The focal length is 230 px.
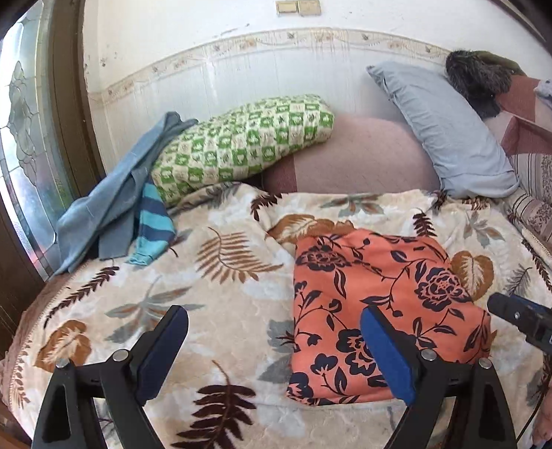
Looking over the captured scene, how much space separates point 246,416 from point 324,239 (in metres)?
0.274

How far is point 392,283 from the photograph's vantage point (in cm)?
24.7

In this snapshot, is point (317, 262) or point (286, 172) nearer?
point (317, 262)

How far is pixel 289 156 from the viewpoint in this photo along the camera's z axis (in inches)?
24.51

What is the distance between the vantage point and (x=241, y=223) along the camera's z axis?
498mm

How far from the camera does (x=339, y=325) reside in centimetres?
20.2

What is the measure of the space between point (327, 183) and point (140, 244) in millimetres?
514

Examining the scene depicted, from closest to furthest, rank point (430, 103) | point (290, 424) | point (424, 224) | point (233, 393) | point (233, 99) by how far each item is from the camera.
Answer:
1. point (290, 424)
2. point (233, 393)
3. point (424, 224)
4. point (430, 103)
5. point (233, 99)

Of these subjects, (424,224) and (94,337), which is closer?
(94,337)

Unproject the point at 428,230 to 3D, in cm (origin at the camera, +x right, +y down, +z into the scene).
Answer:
(33.6, 0.6, 42.1)

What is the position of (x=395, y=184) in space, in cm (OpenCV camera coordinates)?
(36.0, -12.6, 61.3)

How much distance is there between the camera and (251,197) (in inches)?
21.00

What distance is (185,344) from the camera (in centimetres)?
24.3

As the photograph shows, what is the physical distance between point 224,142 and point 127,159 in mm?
267

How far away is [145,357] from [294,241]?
1.232 feet

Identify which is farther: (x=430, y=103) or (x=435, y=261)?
(x=430, y=103)

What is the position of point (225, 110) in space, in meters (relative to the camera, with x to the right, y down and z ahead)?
(-0.207, -0.481, 0.859)

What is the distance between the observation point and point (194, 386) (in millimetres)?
188

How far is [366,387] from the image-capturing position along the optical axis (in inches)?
5.75

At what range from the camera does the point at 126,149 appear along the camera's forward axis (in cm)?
95.6

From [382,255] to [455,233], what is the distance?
0.832ft

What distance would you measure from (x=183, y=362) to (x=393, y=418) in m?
0.241

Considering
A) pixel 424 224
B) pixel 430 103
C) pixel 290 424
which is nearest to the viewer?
pixel 290 424
